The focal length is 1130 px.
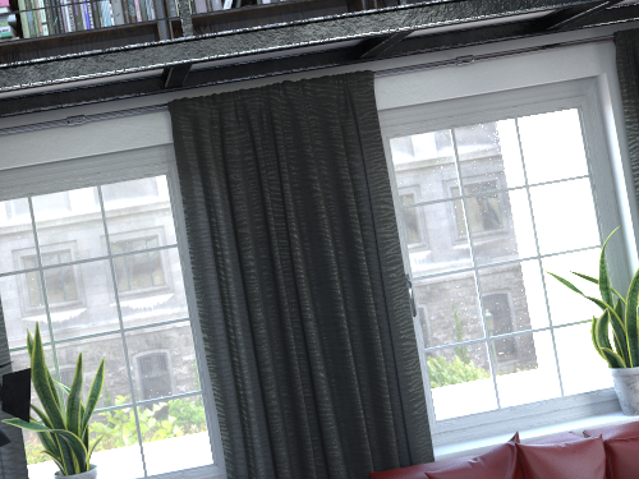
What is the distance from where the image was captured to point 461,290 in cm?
545

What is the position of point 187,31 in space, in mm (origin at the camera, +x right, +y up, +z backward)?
(-488, 770, -4131)

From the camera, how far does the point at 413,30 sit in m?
4.31

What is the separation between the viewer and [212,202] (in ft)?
16.3

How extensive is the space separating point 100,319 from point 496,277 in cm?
188

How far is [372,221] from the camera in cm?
514

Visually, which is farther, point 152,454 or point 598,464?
point 152,454

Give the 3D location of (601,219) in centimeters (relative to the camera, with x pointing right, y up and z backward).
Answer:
(135, 10, -554)

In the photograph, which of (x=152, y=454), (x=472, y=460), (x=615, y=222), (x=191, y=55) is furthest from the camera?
(x=615, y=222)

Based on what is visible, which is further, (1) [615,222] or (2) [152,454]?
(1) [615,222]

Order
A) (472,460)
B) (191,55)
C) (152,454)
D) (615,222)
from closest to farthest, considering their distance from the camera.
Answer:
(191,55) → (472,460) → (152,454) → (615,222)

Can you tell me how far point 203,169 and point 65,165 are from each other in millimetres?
658

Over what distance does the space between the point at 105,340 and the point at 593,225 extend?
7.85ft

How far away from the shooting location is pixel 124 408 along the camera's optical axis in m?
5.17

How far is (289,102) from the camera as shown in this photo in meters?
5.05

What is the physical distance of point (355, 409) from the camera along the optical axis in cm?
509

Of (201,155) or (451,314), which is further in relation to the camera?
(451,314)

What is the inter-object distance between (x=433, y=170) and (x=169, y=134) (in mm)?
1279

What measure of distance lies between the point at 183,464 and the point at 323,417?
71cm

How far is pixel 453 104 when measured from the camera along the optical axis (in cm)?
542

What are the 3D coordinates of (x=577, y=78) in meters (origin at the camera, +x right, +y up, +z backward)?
(1.23, 0.77, -5.47)

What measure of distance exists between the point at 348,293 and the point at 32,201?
1.49 meters

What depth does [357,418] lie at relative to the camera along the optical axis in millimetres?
5089
